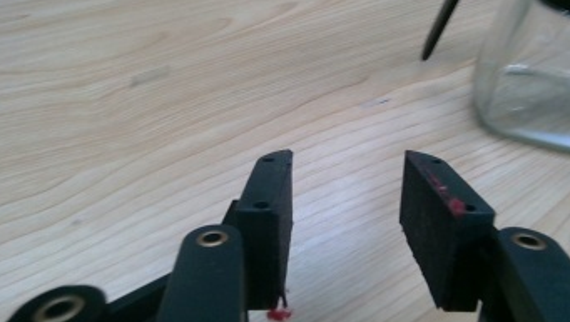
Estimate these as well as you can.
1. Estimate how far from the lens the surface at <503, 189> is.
15.6 cm.
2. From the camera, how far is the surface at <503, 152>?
16.9 cm.
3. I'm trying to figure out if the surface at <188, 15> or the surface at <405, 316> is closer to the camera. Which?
The surface at <405, 316>.
